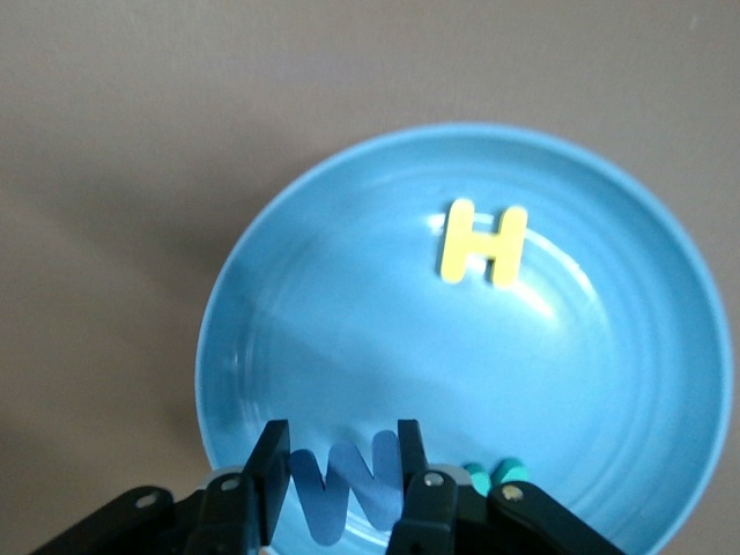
What distance is the spot at [198, 472] from the camera at? [centimeters]
19.9 cm
Estimate the camera's range to the spot at [235, 57]. [centimeters]
17.3 cm
Tell me the distance from the camera to the spot at [253, 257]. [centimeters]
16.5 cm
Could you estimate how far the spot at [540, 421] is from the camera? [centimeters]
18.4 cm
Are the camera and the spot at [294, 68] less than 30 cm apart? Return a boolean.
True
From where this photo was taken, how far away is the spot at [379, 457]? [centimeters]
15.5 cm
Does the gap between the lens and the spot at [272, 63] exceed 7 cm? Return a boolean.
True
